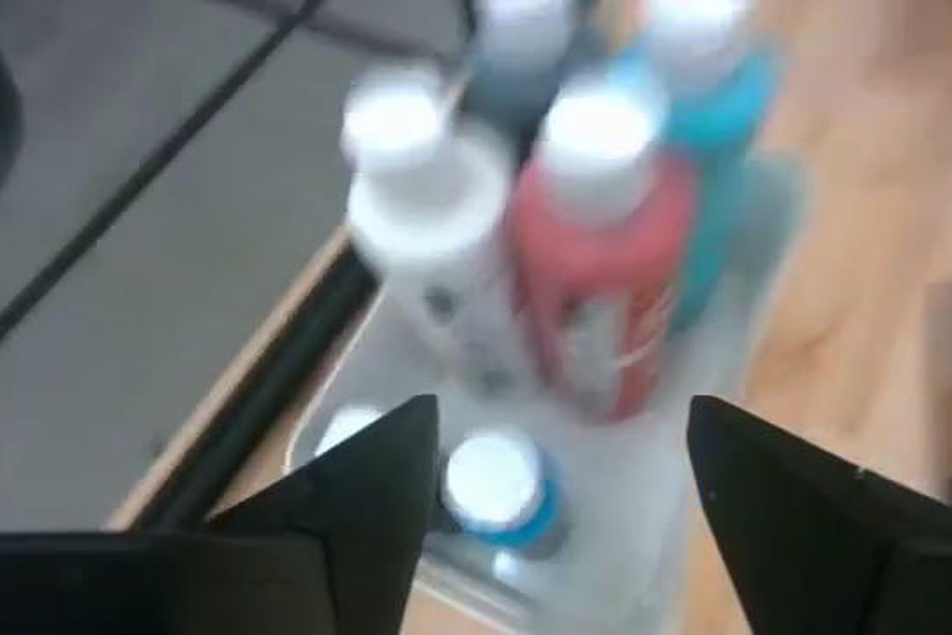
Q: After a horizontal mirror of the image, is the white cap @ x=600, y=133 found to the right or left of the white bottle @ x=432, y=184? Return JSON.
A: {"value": "left"}
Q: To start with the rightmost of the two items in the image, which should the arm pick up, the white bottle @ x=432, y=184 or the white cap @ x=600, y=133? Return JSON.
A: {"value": "the white cap"}
